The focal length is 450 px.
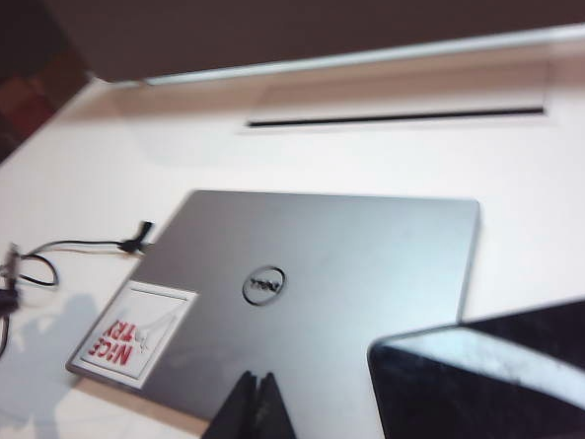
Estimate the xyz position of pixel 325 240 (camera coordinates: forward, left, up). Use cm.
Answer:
(40.4, -2.9, -1.9)

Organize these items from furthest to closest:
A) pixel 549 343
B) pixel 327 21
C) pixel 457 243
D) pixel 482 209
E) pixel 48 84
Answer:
pixel 48 84
pixel 327 21
pixel 482 209
pixel 457 243
pixel 549 343

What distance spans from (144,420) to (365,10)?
51.8 cm

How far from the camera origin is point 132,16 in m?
0.724

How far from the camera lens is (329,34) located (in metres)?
0.616

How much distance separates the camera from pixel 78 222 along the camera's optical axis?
614 mm

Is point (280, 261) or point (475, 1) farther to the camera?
point (475, 1)

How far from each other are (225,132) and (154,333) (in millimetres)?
335

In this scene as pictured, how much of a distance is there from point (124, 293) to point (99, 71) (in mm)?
598

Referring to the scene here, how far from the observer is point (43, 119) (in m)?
2.482

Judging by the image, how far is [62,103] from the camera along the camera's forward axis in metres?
2.575

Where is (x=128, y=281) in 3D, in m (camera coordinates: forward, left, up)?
(0.459, 0.165, -0.063)

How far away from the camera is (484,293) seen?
0.334 metres

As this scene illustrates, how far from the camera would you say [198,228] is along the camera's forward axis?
479mm

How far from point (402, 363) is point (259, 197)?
0.247m

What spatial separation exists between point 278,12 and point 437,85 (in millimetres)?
242

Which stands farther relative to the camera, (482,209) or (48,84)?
(48,84)

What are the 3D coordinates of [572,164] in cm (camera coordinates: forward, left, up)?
(38.9, -24.5, 4.8)

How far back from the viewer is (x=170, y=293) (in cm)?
42.6

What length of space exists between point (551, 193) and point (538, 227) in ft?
0.129

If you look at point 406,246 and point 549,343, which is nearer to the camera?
point 549,343

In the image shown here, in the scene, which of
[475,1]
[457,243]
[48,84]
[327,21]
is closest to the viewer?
[457,243]

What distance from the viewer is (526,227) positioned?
362 millimetres
